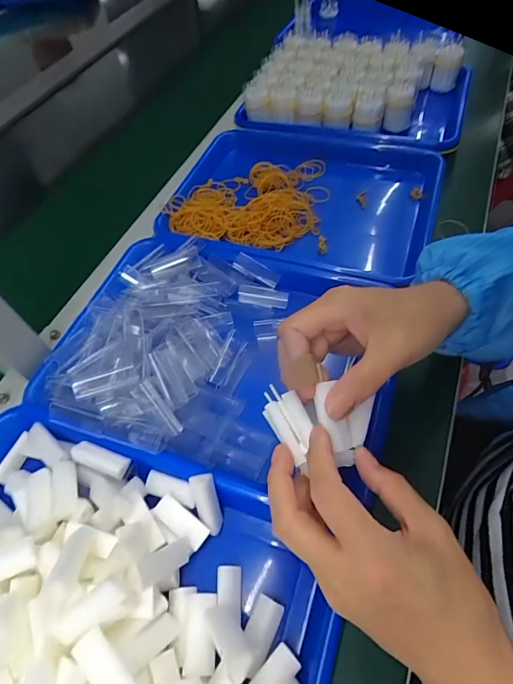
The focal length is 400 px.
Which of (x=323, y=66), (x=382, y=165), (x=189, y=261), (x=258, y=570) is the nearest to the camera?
(x=258, y=570)

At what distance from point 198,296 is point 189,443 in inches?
6.11

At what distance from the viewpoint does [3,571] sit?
0.263 metres

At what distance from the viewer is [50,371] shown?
38.3cm

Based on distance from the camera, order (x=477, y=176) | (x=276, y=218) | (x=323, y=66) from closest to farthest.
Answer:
(x=276, y=218) < (x=323, y=66) < (x=477, y=176)

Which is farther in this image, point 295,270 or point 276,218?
point 276,218

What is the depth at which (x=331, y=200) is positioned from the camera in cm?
52.8

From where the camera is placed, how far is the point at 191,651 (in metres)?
0.265

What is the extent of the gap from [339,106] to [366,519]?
565mm

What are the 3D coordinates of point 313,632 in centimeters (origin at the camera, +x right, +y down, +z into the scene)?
(3.9, 20.1, 27.5)

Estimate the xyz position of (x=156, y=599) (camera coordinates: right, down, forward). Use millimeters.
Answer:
(-69, 177, 274)

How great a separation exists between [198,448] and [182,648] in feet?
0.454

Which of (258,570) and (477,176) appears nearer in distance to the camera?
(258,570)

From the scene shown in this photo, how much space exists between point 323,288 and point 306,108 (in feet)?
1.020

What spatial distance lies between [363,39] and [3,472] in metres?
0.790

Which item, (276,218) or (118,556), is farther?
(276,218)

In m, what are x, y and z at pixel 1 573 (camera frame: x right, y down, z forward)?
(-0.168, 0.153, 0.262)

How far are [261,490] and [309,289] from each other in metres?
0.219

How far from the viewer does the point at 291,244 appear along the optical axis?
48.6cm

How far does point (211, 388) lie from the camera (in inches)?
14.88

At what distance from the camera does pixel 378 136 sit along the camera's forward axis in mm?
575

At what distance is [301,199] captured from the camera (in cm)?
53.2

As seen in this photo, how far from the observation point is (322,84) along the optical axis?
58.3cm
